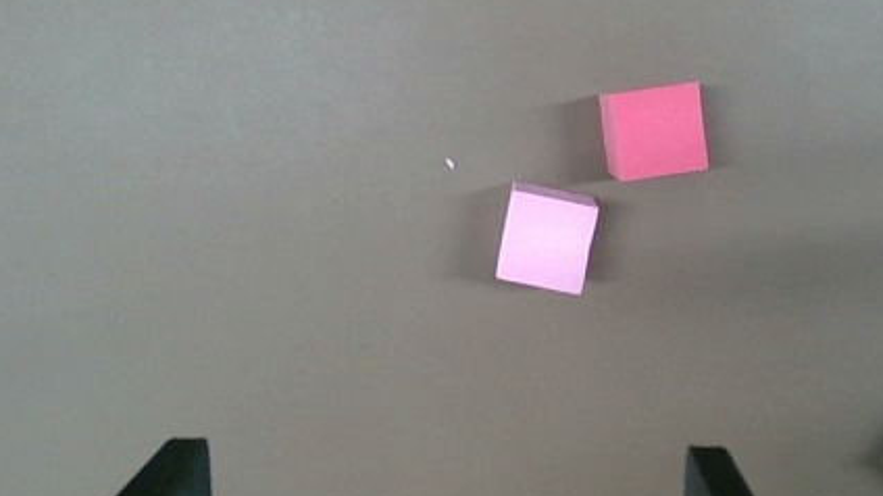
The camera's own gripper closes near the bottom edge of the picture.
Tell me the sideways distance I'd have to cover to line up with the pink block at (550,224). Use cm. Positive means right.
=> +4
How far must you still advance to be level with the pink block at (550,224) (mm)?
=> 391
